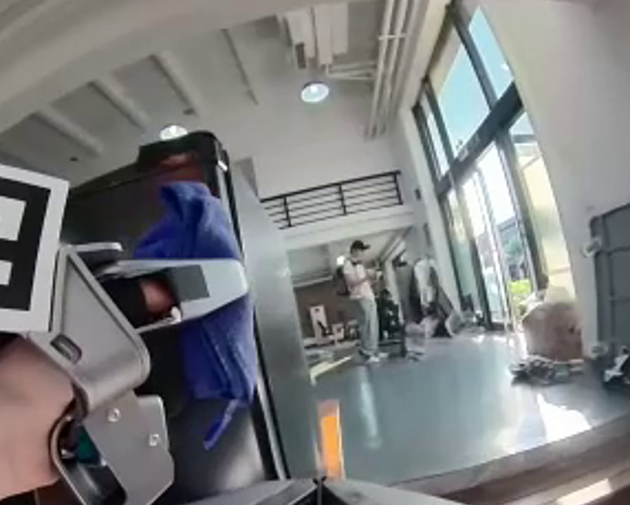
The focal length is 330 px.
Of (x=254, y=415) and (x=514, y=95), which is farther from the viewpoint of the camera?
(x=514, y=95)

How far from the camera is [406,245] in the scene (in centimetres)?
617.1

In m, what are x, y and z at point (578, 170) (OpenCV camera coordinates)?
(1.991, -0.697, 2.194)

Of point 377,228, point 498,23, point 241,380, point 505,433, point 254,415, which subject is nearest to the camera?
point 241,380

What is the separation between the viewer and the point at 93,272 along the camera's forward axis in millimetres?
133

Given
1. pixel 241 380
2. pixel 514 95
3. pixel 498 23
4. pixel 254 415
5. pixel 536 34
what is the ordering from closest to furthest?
pixel 241 380, pixel 254 415, pixel 536 34, pixel 498 23, pixel 514 95

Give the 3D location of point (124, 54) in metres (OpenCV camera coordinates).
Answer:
(-1.027, -1.123, 1.623)

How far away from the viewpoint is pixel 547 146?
2.519 meters

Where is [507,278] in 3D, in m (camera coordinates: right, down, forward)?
(2.652, 0.295, 4.237)

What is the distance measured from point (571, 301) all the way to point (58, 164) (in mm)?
9152

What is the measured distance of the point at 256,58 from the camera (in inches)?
234.38

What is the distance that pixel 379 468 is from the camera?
1.450 meters

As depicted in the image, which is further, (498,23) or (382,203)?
(382,203)

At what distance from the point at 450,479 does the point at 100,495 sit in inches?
62.23

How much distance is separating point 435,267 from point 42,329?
6081 millimetres

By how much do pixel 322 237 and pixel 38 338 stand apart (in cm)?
634.3

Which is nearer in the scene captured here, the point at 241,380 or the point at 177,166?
the point at 241,380

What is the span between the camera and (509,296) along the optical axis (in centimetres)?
418.4

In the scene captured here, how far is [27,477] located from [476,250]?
5720 mm

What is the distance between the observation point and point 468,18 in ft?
12.924

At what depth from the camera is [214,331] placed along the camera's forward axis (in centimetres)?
19.6

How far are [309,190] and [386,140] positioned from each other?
185.1 cm

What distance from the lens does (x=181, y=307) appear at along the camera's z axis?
16.7 cm
